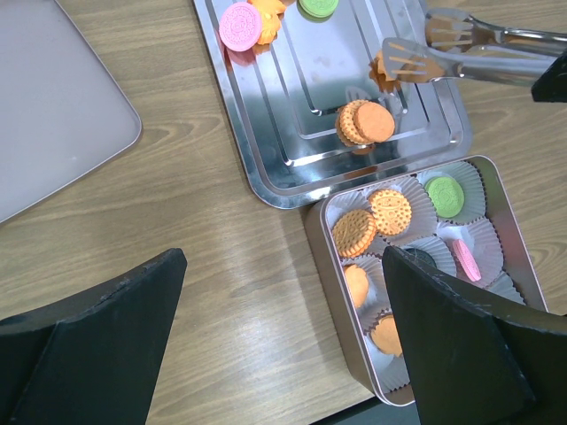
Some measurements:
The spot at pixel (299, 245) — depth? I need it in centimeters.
It's roughly 34.2 cm from the lens.
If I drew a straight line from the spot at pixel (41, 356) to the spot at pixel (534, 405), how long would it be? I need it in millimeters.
92 mm or so.
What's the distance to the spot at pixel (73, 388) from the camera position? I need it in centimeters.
It's about 7.3 cm away.
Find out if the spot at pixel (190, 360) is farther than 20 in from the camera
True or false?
False
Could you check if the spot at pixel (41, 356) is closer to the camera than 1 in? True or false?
False
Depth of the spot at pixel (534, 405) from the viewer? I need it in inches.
About 2.5 in.
